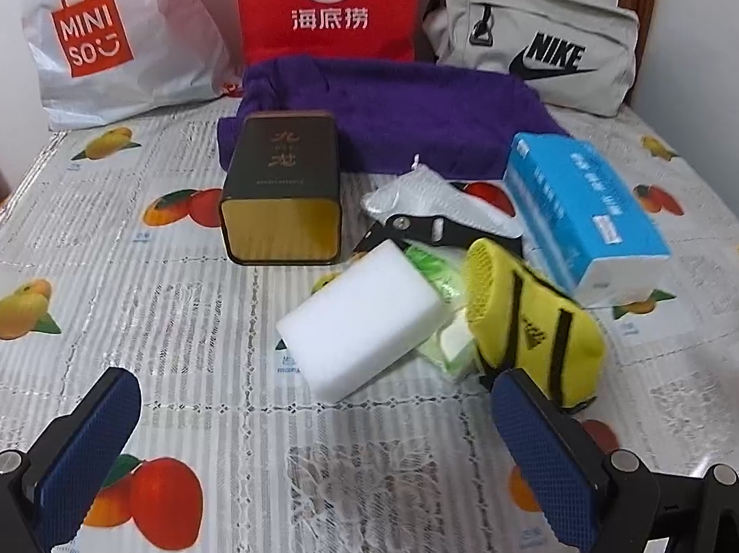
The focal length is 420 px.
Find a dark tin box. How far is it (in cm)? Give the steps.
Location: (284, 188)
Endpoints: (223, 188), (340, 188)
Size in the image = 340 − 223 = 117 px
Physical size ≈ 7.7 cm
Depth = focal length × physical size / size in the image = 420 × 7.7 / 117 = 27.6 cm
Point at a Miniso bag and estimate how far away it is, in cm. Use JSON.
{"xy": [106, 3], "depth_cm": 34.4}
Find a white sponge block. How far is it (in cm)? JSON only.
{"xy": [366, 324], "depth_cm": 20.8}
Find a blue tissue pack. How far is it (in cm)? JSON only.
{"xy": [584, 208], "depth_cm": 25.9}
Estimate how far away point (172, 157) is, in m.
0.410
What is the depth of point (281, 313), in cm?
27.4
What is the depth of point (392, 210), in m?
0.271
